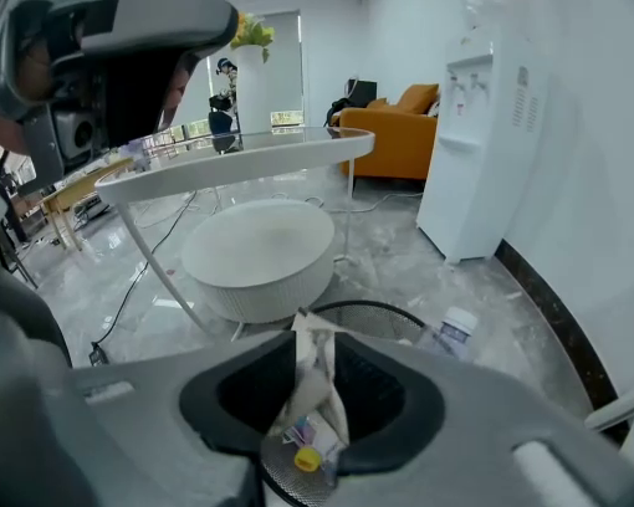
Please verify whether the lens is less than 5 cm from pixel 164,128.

no

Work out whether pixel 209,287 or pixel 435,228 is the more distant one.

pixel 435,228

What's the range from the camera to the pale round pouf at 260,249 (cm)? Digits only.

46.9

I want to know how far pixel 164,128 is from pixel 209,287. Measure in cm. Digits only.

35.4

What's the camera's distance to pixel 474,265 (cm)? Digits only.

66.3

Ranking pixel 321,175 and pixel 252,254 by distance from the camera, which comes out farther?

pixel 321,175

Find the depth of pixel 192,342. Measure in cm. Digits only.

46.3

